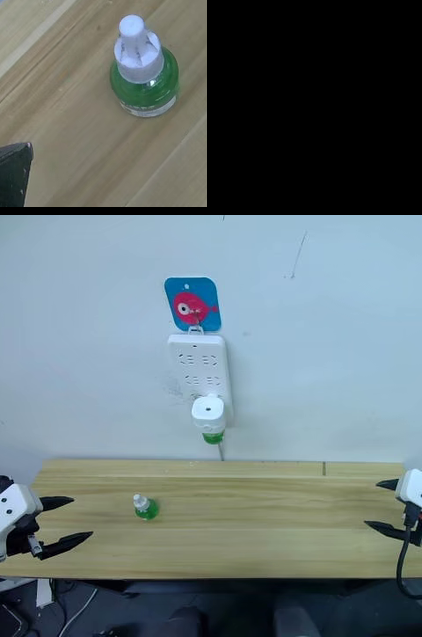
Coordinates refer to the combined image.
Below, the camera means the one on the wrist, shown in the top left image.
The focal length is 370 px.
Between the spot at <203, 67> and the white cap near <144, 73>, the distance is 7.7 cm.
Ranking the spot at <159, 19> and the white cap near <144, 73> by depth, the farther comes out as the spot at <159, 19>.
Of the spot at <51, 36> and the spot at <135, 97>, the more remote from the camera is the spot at <51, 36>.
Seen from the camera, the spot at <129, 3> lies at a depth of 33.7 cm.
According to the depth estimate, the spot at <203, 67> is 29.6 cm from the camera.
